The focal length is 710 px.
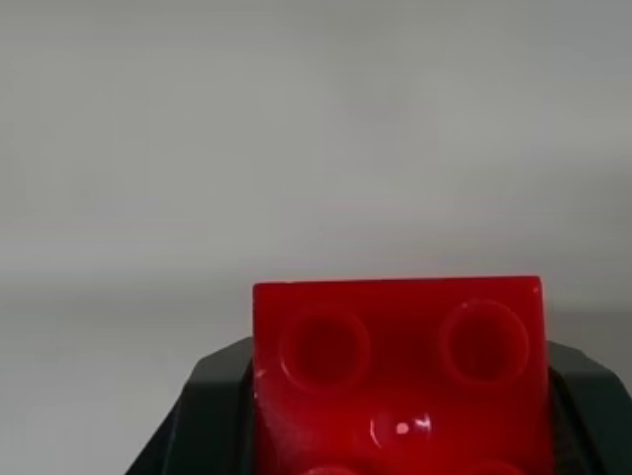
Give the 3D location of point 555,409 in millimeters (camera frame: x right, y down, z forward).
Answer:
(25, 18, 72)

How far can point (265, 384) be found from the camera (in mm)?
74

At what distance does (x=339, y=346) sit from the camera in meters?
0.074

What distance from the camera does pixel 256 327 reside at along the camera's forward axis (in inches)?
2.95

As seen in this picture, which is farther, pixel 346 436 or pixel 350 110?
pixel 350 110

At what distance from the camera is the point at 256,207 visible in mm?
119

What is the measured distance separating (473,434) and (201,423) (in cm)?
2.8

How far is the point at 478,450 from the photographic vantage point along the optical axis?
0.072m

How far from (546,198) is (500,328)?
0.162 ft

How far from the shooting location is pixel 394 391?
0.073m

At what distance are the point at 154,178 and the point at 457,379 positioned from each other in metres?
0.069

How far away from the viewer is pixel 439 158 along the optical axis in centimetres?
12.0

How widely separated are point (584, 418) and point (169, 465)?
0.041 m

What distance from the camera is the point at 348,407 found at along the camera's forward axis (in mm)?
73

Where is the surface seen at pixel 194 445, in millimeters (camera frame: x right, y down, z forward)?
(-12, 20, 68)

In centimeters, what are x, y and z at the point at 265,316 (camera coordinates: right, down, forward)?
(-0.5, 0.8, 7.5)

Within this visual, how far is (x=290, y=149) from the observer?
122 millimetres

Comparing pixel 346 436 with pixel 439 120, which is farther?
pixel 439 120
